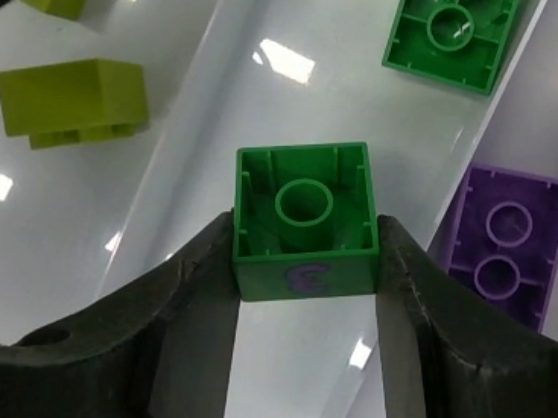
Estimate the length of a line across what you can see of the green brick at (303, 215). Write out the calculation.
True size ≈ 3.7 cm
Edge pixels: (300, 146), (307, 297)
Apparent size = √((307 - 300)² + (297 - 146)²) = 151 px
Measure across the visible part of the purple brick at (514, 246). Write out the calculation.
True size ≈ 3.1 cm
Edge pixels: (452, 231), (556, 257)
Apparent size = √((556 - 452)² + (257 - 231)²) = 107 px
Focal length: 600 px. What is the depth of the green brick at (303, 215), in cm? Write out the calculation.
Depth = focal length × true size / apparent size = 600 × 3.7 / 151 = 14.7 cm
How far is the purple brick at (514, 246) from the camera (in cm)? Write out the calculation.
Depth = focal length × true size / apparent size = 600 × 3.1 / 107 = 17.4 cm
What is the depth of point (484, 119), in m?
0.16
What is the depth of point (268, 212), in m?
0.15
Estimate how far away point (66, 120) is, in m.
0.17
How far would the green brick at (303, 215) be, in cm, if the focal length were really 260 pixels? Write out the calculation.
Depth = focal length × true size / apparent size = 260 × 3.7 / 151 = 6.4 cm
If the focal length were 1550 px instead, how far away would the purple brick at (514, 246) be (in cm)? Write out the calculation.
Depth = focal length × true size / apparent size = 1550 × 3.1 / 107 = 44.9 cm
